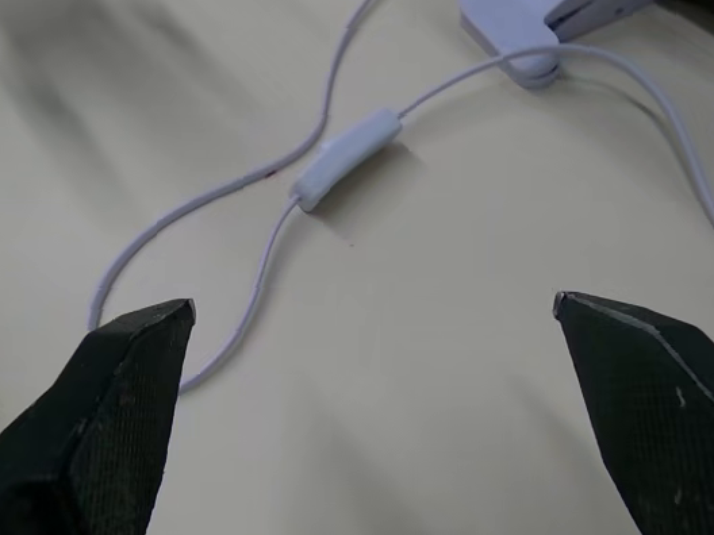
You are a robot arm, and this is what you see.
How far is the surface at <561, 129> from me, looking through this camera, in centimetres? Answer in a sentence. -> Along the camera's viewing axis, the surface at <561, 129> is 27.1 cm out.
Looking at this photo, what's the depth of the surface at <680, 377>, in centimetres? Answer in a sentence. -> From where the picture was taken, the surface at <680, 377> is about 7.0 cm away.
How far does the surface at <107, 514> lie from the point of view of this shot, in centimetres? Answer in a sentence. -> In camera coordinates, the surface at <107, 514> has a depth of 6.1 cm.
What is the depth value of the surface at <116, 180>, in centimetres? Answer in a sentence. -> The distance between the camera and the surface at <116, 180> comes out to 26.0 cm.
